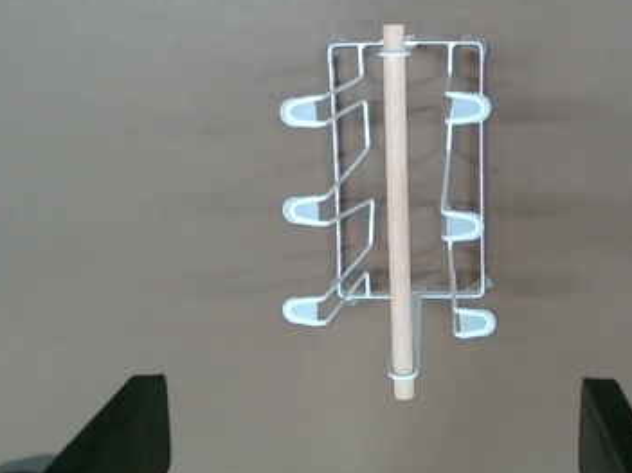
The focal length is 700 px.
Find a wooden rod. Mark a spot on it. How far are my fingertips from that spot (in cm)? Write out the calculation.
Where the fingertips would meet: pixel (374, 420), depth ≈ 16.4 cm
Wooden rod: pixel (395, 31), depth ≈ 42.9 cm
Ahead = object depth − fingertip depth = 42.9 − 16.4 = 26.5 cm
Right of the fingertips ≈ -0.4 cm
Down from the fingertips ≈ -13.9 cm
Total distance = √(ahead² + right² + down²) = √(26.5² + (-0.4)² + (-13.9)²) = 29.9 cm
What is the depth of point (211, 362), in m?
0.667
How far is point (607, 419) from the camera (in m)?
0.132
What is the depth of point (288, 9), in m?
0.606
